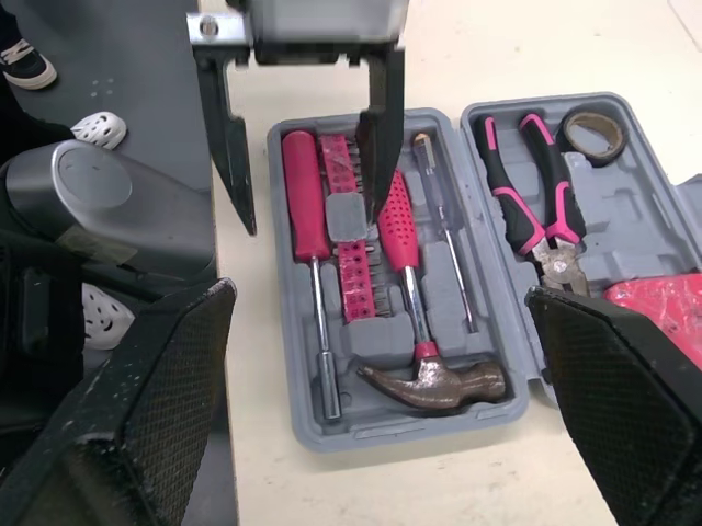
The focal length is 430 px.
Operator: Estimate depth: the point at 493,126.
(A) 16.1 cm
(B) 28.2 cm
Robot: B
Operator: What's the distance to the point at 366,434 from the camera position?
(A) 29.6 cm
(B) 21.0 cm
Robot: B
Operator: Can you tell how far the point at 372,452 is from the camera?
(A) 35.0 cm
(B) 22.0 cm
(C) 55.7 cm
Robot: B
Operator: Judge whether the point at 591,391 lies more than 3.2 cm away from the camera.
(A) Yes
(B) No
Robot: A
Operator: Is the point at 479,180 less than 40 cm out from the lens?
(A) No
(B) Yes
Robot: B
